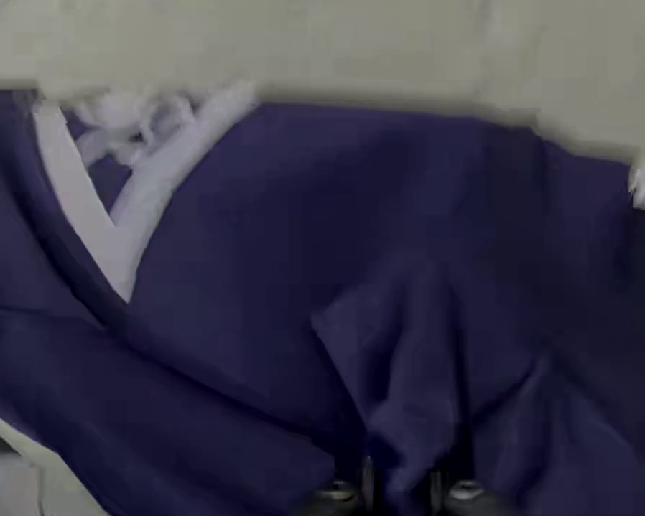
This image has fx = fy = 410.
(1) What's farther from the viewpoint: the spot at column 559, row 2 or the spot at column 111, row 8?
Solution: spot at column 111, row 8
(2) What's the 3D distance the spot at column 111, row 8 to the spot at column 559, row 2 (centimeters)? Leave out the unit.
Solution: 41.5
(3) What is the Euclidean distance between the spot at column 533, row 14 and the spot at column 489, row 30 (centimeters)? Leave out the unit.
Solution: 4.7
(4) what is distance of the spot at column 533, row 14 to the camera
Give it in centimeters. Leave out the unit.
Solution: 23.6
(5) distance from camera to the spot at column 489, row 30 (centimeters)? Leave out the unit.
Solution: 23.2
